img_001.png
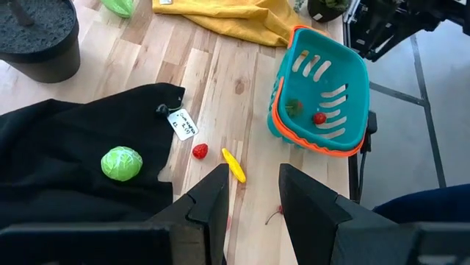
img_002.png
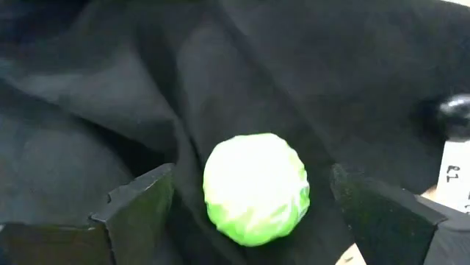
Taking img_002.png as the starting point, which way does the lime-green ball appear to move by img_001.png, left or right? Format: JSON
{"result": "left"}
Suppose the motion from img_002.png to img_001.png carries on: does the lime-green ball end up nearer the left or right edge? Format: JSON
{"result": "left"}
